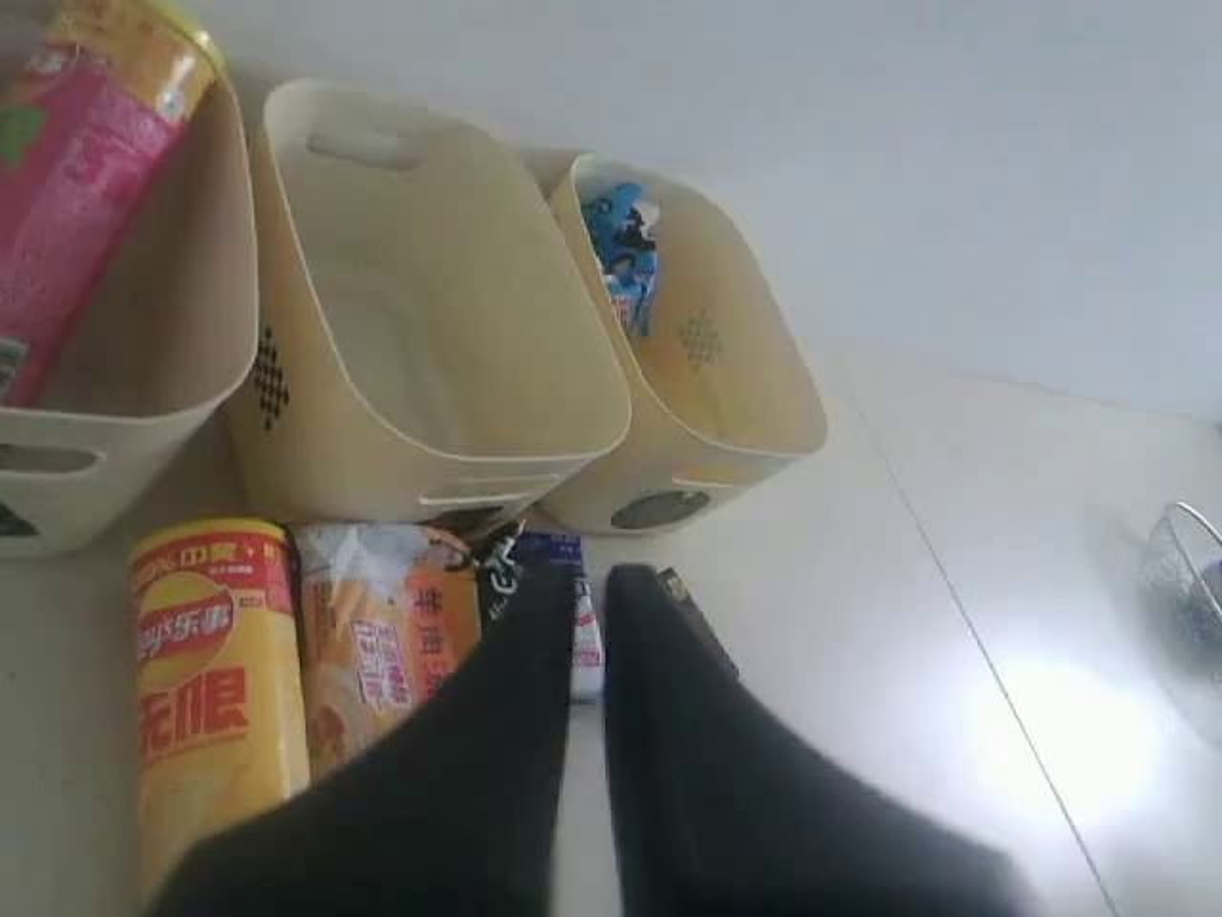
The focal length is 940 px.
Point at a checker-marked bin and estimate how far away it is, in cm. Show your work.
Pixel: (728, 409)
Edge pixels: (684, 521), (692, 190)
Span in the image = √((692 − 684)² + (521 − 190)²) = 331 px
Physical span ≈ 24.9 cm
Distance from the camera = focal length × physical span / span in the image = 940 × 24.9 / 331 = 70.7 cm
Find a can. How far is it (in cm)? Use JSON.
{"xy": [218, 677], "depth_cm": 38.7}
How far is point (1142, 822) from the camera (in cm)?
90.9
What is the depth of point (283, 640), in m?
0.416
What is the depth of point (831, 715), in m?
0.705
